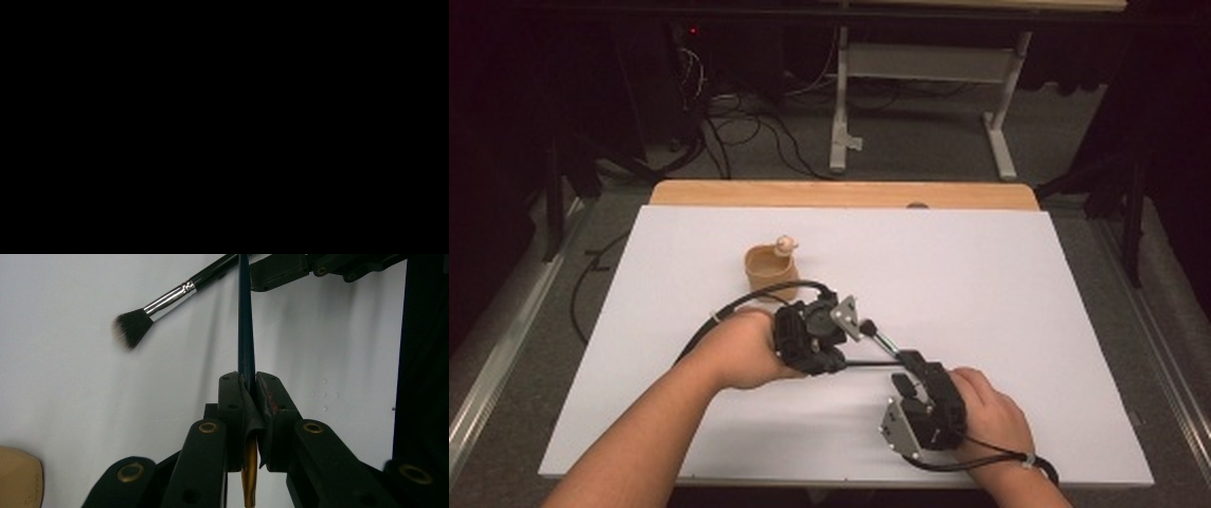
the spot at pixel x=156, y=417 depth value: 19.1 cm
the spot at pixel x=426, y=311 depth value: 23.3 cm
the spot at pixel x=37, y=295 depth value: 21.0 cm
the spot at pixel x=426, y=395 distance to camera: 24.3 cm
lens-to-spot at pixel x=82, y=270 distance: 21.0 cm
